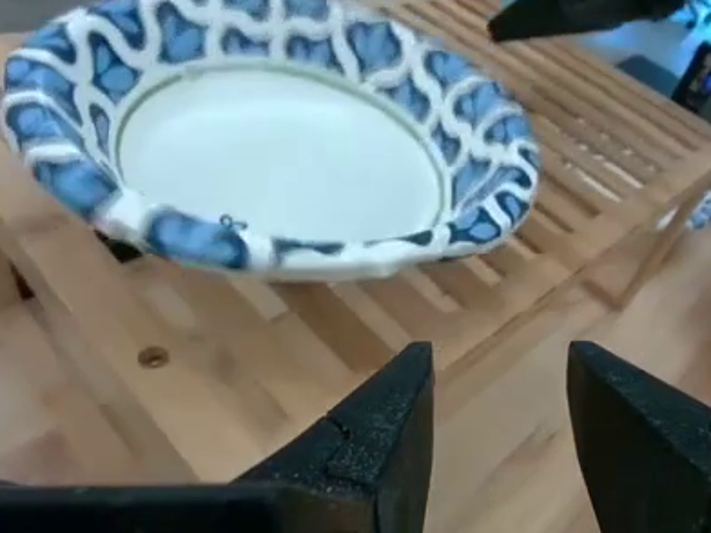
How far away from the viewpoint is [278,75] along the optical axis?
28.9 centimetres

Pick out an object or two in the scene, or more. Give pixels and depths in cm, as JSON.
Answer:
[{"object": "white bowl", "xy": [271, 151], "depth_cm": 26.7}, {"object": "shelf", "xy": [606, 171], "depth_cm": 32.2}]

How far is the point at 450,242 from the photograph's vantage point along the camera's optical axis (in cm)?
17.9

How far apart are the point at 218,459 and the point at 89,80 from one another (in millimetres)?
146

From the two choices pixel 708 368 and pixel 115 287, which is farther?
pixel 708 368

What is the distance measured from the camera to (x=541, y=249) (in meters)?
0.259

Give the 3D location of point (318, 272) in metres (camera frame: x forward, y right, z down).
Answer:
(0.165, -0.009, 0.002)

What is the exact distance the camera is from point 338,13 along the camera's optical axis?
28.3cm

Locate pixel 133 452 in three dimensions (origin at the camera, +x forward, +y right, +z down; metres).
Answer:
(0.348, -0.121, 0.104)

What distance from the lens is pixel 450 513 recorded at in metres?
0.348

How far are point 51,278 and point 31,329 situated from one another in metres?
0.214

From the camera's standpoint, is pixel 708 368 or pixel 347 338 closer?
pixel 347 338

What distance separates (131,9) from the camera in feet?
0.821

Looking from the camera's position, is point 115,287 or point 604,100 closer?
point 115,287

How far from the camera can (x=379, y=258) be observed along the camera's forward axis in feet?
0.553

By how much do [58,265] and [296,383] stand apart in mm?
89

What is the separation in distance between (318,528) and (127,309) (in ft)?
0.566

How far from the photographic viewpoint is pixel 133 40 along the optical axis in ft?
0.828
